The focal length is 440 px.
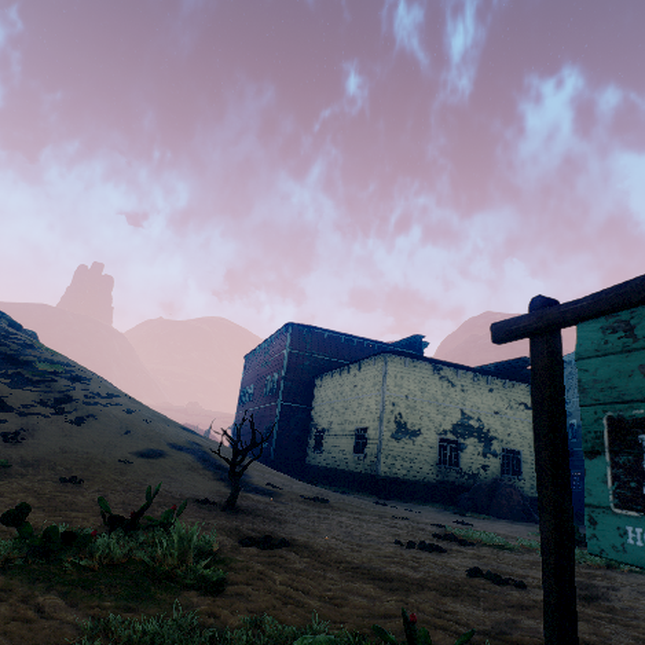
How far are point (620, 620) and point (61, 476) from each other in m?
10.3

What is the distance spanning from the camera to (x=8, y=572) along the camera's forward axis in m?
3.32

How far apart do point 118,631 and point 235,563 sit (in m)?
2.38

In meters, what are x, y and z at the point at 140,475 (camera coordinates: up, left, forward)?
(-4.06, 4.85, 11.44)

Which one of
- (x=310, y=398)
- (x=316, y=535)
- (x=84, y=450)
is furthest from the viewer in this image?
(x=310, y=398)

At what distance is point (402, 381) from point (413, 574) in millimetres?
18066

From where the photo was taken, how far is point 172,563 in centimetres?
389

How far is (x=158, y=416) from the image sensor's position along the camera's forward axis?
19704 millimetres

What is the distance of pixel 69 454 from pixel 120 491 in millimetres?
4070

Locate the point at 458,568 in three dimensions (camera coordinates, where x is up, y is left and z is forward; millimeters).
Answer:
(-3460, -1886, 6380)

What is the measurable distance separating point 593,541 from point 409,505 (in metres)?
18.9

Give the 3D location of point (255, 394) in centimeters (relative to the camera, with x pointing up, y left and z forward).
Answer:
(-658, 631, 4016)

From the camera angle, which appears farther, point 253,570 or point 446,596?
point 446,596

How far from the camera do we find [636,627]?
4.76 metres

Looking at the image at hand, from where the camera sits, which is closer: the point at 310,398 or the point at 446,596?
the point at 446,596

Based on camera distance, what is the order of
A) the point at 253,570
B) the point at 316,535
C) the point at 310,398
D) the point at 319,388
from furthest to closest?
1. the point at 310,398
2. the point at 319,388
3. the point at 316,535
4. the point at 253,570

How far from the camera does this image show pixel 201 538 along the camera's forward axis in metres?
5.20

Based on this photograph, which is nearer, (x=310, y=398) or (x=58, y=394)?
(x=58, y=394)

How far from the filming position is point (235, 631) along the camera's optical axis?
2.89 metres

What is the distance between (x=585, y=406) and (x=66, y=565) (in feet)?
13.8

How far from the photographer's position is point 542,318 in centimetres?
267

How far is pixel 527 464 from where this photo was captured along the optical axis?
25.1m

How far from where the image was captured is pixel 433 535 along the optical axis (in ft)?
31.1
